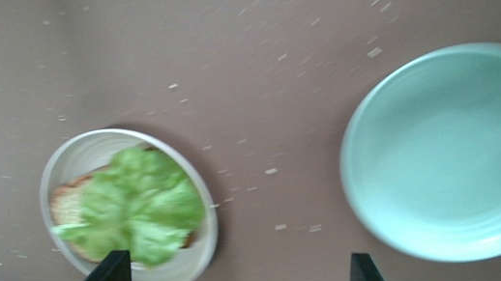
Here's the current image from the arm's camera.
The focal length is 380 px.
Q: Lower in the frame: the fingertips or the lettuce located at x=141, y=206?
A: the fingertips
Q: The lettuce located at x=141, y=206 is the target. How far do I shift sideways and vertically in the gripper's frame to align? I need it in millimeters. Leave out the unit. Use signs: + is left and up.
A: [+124, -54]
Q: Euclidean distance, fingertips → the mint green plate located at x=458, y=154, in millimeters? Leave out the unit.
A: 259
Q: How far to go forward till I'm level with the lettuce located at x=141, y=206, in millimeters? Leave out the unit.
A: 232
